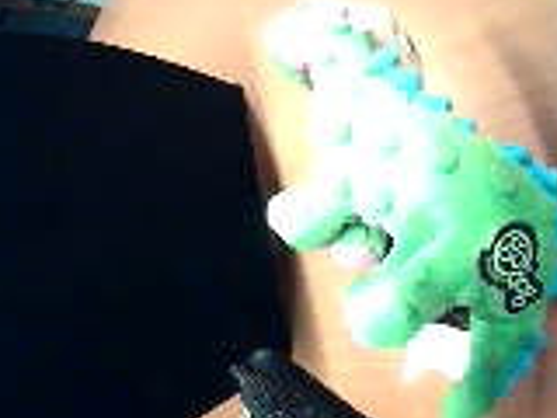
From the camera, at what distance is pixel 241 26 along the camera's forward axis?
256 mm

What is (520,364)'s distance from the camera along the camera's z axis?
7.9cm

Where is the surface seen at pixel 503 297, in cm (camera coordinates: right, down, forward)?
(8.6, 3.1, 7.5)

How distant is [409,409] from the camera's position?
0.477 ft

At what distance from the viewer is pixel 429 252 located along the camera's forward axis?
87mm

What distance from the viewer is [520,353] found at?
78mm

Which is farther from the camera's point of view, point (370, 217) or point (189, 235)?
point (189, 235)

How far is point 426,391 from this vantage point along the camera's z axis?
14.0 centimetres

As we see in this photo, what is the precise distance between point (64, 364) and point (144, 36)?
55.3 cm

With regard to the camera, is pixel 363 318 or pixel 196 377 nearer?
pixel 363 318

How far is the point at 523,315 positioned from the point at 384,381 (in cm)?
12.4

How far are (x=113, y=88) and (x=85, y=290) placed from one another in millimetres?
124

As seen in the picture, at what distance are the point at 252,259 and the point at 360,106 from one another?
0.461ft

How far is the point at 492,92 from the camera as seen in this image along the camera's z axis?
12.3 centimetres

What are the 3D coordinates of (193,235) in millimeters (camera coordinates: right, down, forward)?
(-57, 16, 170)

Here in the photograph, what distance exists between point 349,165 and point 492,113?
104 mm

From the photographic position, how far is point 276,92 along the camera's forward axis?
0.225 m

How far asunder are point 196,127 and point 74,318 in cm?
15.1

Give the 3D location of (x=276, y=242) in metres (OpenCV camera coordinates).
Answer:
(-0.002, 0.028, 0.224)

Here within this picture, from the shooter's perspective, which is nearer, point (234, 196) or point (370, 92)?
point (370, 92)

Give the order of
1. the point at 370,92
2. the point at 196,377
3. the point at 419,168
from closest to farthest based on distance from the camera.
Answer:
the point at 419,168 < the point at 370,92 < the point at 196,377

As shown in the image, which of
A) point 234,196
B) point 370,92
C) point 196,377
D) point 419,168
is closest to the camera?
point 419,168

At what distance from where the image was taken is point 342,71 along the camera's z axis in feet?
0.414
